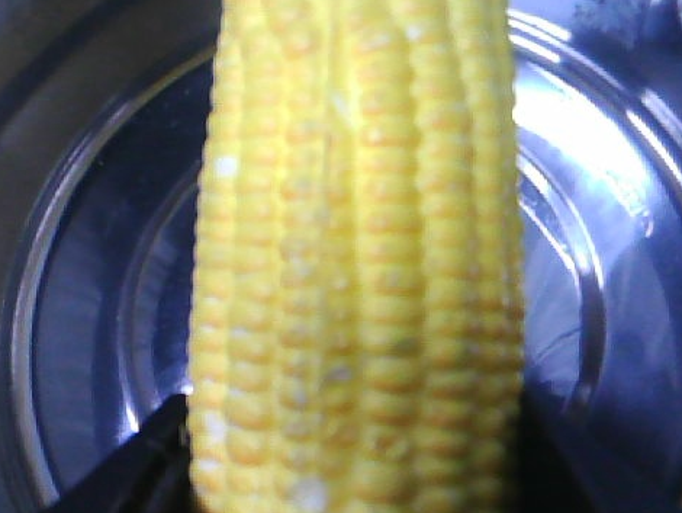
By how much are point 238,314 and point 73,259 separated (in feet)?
0.42

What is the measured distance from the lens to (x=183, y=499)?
95 mm

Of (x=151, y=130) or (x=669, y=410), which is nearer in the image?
(x=669, y=410)

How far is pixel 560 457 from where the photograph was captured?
8.8cm

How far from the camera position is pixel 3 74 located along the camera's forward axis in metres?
0.17

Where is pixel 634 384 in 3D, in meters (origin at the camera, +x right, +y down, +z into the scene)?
(0.072, 0.031, 0.176)

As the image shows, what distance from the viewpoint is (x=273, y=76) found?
9.1 centimetres

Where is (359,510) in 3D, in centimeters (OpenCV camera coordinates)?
(0.2, 2.9, 8.3)

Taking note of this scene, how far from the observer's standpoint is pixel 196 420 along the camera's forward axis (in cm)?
9.1

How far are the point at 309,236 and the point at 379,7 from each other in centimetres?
3.1

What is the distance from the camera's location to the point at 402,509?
0.08 m

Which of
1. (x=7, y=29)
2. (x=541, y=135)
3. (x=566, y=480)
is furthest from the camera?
(x=541, y=135)

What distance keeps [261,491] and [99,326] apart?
0.436ft

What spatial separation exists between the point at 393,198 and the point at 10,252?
0.14 metres

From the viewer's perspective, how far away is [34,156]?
0.615 ft

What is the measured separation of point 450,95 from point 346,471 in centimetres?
4.7

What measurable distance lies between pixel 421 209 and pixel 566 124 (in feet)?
0.39

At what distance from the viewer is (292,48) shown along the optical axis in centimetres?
9.1

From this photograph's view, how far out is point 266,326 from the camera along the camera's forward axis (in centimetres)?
8.5

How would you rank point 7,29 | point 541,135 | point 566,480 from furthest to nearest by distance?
point 541,135, point 7,29, point 566,480

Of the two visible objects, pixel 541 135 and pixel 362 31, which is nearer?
pixel 362 31

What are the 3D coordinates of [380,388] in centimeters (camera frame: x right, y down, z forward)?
(0.5, 1.5, 8.2)

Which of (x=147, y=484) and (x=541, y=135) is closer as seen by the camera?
(x=147, y=484)
